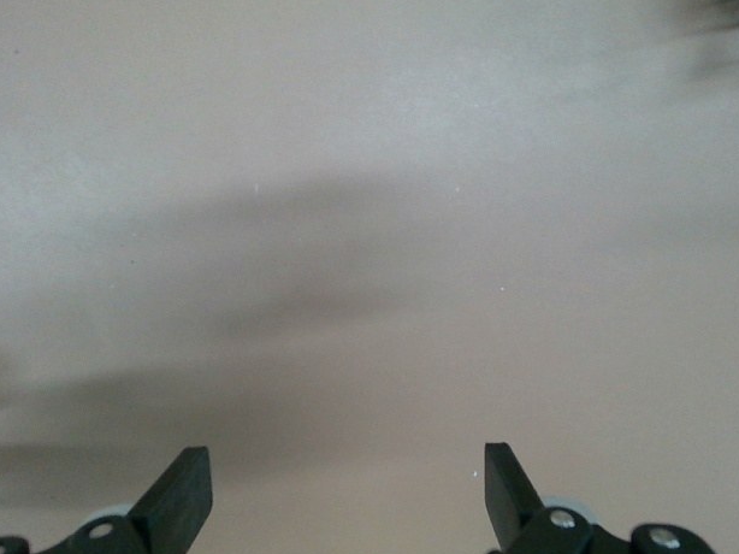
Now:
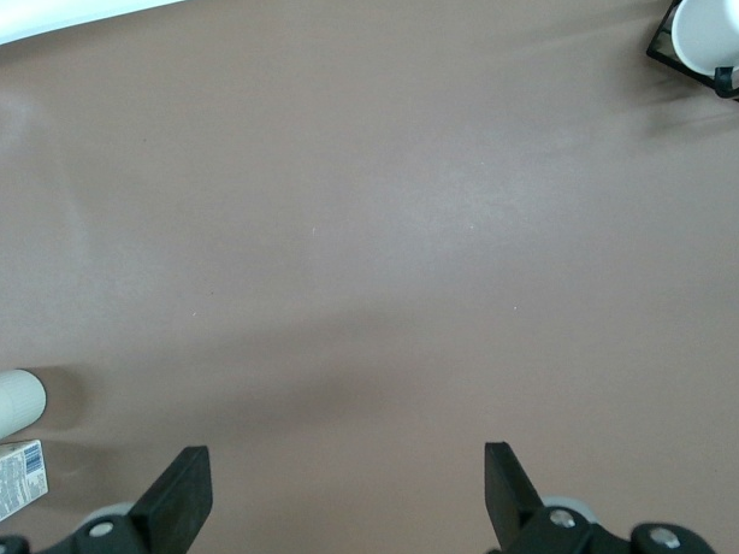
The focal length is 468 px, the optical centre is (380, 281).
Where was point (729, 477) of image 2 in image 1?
[714, 468]
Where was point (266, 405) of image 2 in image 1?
[209, 390]
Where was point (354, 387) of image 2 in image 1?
[311, 372]
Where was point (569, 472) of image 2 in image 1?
[547, 462]
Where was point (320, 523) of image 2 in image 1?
[276, 508]
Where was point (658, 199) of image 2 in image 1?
[692, 162]
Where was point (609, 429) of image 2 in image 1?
[595, 420]
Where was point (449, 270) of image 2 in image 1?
[427, 241]
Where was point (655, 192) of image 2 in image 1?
[689, 152]
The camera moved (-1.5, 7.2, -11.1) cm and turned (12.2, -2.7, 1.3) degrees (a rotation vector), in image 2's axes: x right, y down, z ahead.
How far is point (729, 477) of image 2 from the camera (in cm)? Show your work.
Match in image 1: (714, 468)
Lens distortion: small
With the camera's turn undone = (714, 468) rotated by (-12.2, 2.7, -1.3) degrees = (798, 597)
Parallax in y = 597 - 477 = 120 px
Pixels from centre = 597 - 281 = 316 px
Depth = (focal length × move down - pixels from centre × move ahead) / parallax = (468 × 7.2 - 316 × (-11.1)) / 120 = (3369.6 - (-3507.6)) / 120 = 6877.2 / 120 = 57.3 cm
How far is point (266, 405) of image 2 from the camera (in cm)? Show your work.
Match in image 1: (209, 390)
Lens distortion: small
With the camera's turn undone = (209, 390) rotated by (-12.2, 2.7, -1.3) degrees = (225, 503)
Parallax in y = 503 - 405 = 98 px
Pixels from centre = 503 - 281 = 222 px
Depth = (focal length × move down - pixels from centre × move ahead) / parallax = (468 × 7.2 - 222 × (-11.1)) / 98 = (3369.6 - (-2464.2)) / 98 = 5833.8 / 98 = 59.5 cm
